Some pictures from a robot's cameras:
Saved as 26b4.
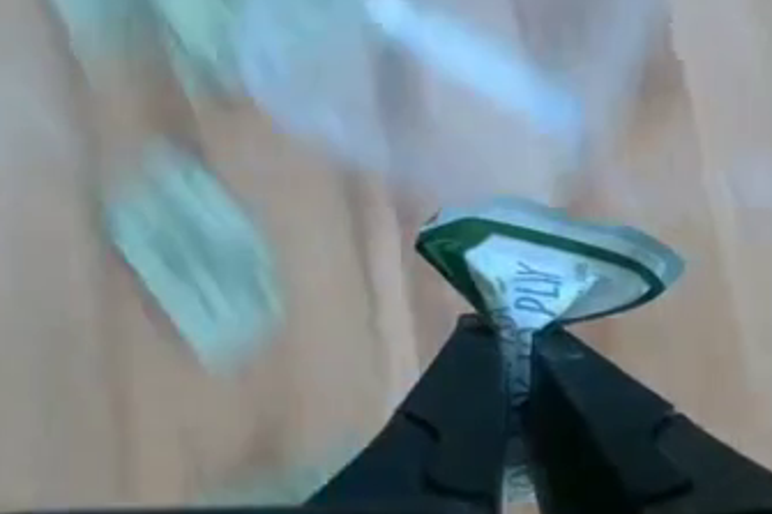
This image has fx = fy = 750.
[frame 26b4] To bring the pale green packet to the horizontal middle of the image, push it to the right.
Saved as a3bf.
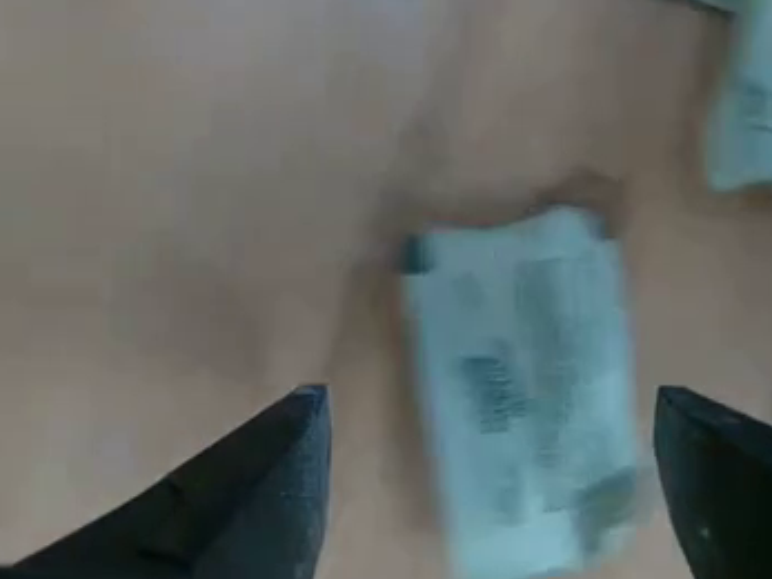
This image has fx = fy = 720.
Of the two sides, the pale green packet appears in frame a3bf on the right.
